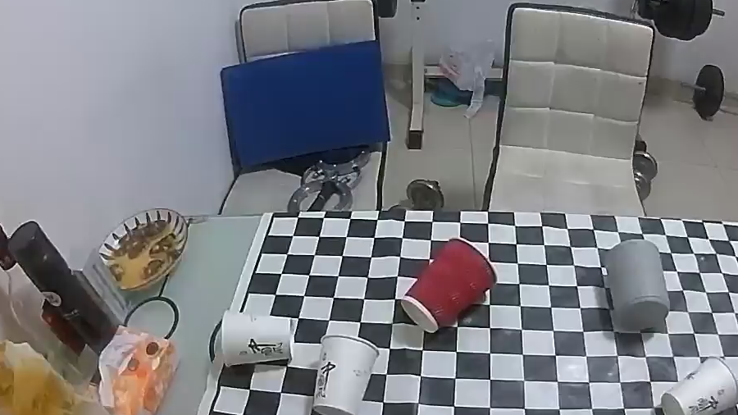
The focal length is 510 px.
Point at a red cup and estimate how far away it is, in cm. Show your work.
Location: (458, 276)
Endpoints: (418, 325), (479, 252)
Apparent size = √((479 − 418)² + (325 − 252)²) = 95 px
True size ≈ 12.7 cm
Depth = focal length × true size / apparent size = 510 × 12.7 / 95 = 68.2 cm
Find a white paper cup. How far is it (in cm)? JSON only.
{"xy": [708, 391], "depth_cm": 54.9}
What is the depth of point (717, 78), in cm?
218.8
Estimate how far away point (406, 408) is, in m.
0.626
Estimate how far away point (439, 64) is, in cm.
234.6
